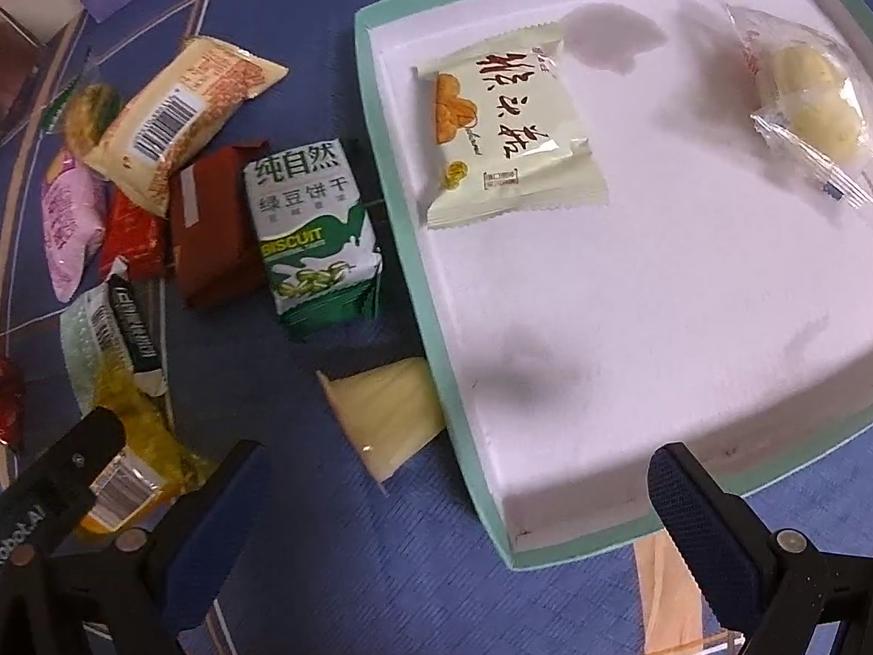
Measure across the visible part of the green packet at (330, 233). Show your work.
True size ≈ 4.0 cm
Endpoints: (261, 253), (370, 222)
Size in the image = √((370 − 261)² + (253 − 222)²) = 113 px
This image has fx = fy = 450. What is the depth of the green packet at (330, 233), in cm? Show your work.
Depth = focal length × true size ÷ size in the image = 450 × 4.0 ÷ 113 = 15.9 cm
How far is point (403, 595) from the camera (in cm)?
15.5
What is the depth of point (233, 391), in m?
0.181
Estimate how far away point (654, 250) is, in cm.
16.2
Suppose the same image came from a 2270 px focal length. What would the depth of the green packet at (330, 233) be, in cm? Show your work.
Depth = focal length × true size ÷ size in the image = 2270 × 4.0 ÷ 113 = 80.4 cm
